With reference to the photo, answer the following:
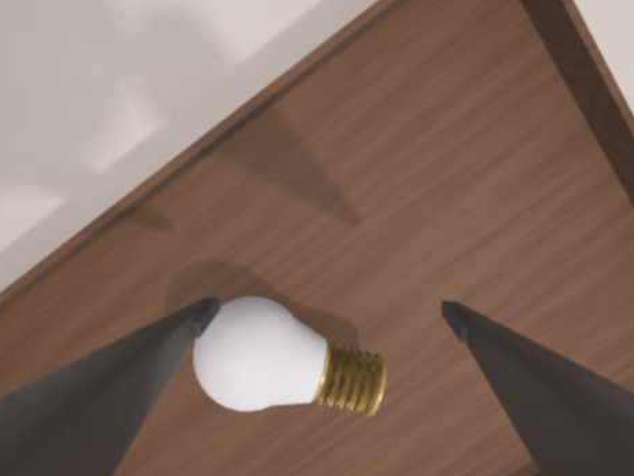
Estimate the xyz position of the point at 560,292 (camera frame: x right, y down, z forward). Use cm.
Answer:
(11.5, 2.6, 18.5)

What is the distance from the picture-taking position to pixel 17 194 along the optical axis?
0.171m

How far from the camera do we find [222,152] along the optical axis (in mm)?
168

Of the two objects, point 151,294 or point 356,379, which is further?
point 151,294

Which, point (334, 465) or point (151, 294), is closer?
point (151, 294)

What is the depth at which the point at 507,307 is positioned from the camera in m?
0.186

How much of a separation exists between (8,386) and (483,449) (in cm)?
23.1

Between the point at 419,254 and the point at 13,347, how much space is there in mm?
188

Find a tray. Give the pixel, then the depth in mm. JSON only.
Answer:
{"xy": [365, 250], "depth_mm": 178}

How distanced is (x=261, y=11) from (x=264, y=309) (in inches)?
4.68

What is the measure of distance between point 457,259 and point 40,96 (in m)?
0.190

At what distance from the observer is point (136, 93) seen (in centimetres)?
16.5

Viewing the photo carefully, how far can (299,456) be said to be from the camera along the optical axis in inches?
7.76

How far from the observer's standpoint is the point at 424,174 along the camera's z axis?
0.566 feet

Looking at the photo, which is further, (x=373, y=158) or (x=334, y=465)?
(x=334, y=465)

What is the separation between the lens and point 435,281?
7.17 inches

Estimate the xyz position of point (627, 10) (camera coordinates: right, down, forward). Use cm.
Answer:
(13.1, -9.6, 16.5)

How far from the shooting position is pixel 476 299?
184mm

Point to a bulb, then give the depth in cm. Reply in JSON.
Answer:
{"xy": [282, 362], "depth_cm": 14.5}
